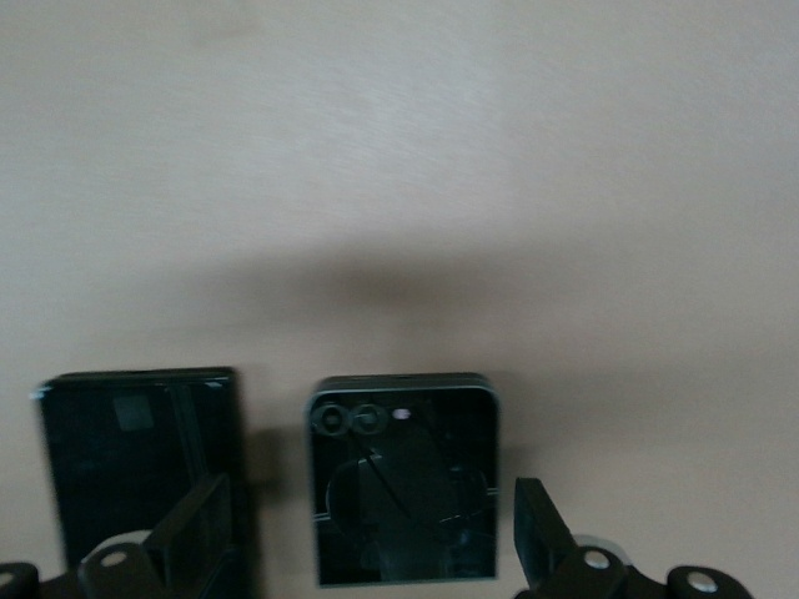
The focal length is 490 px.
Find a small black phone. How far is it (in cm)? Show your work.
Pixel: (403, 443)
Edge pixels: (311, 482), (496, 475)
Size in pixels = √((496 - 311)² + (482 - 475)²) = 185 px
True size ≈ 6.7 cm
Depth = focal length · true size / size in pixels = 490 · 6.7 / 185 = 17.7 cm
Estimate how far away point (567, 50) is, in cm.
16.5
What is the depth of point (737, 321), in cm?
18.6
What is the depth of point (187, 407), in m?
0.176
